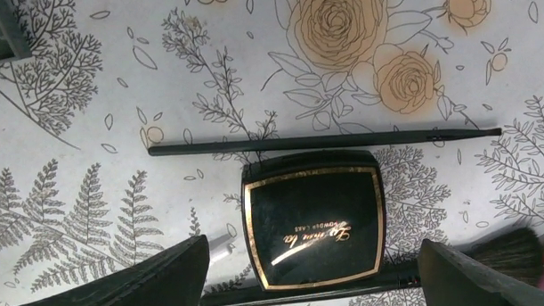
Input: how wide is the black square compact @ (312,200), more than 1.1 inches? Return a boolean.
Output: true
Input: How far away from the viewer does the black square compact @ (312,200) sit? Roughly is fine.
Output: About 7 inches from the camera.
